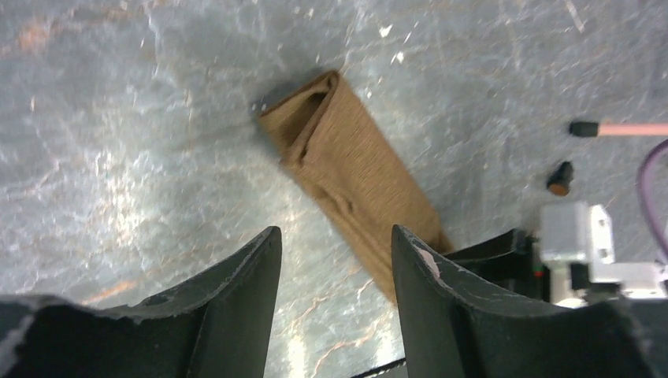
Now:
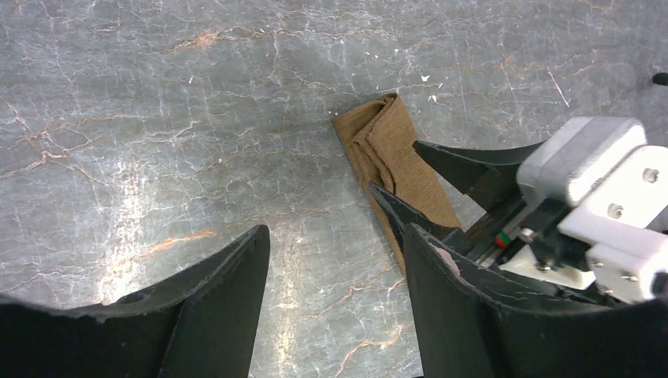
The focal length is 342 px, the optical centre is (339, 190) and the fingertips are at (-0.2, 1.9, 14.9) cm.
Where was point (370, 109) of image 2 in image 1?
[304, 103]
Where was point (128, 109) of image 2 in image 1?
out of view
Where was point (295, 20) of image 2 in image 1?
out of view
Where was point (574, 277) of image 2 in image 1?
out of view
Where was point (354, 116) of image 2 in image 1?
[286, 114]
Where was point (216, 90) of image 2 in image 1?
[77, 110]
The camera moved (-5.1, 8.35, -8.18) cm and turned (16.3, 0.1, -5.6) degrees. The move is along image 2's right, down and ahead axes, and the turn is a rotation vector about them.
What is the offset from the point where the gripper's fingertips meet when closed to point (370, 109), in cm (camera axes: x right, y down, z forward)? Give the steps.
Same point in image 1: (304, 103)
Lens distortion: small
Corrected for the turn = (304, 103) rotated by (-16.3, -0.1, 5.6) degrees = (308, 199)
Parallax in y = 199 - 109 = 90 px
Pixels from centre = 199 - 190 = 9 px
Depth = (focal length × move down - pixels from centre × move ahead) / parallax = (342 × 8.35 - 9 × (-8.18)) / 90 = (2855.7 - (-73.62)) / 90 = 2929.32 / 90 = 32.5 cm
Right of the camera = (x - centre x) × depth / focal length = (370 - 339) × 32.5 / 342 = 2.9 cm
Down from the camera = (y - centre y) × depth / focal length = (109 - 190) × 32.5 / 342 = -7.7 cm
From the fingertips = (right, down, depth) - fingertips = (2.9, -7.7, 32.5) - (-0.2, 1.9, 14.9) = (3.1, -9.6, 17.6) cm
Would the fingertips close on that exact spot? no
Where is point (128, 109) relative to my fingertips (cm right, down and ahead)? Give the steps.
Same point in image 1: out of view, so can't triangulate
Depth by eye ≈ 27.2 cm
Right of the camera ≈ -17.0 cm
Down from the camera ≈ -6.5 cm
From the fingertips = (right, down, depth) - fingertips = (-17.0, -6.5, 27.2) - (-0.2, 1.9, 14.9) = (-16.8, -8.4, 12.3) cm
Would the fingertips close on that exact spot? no
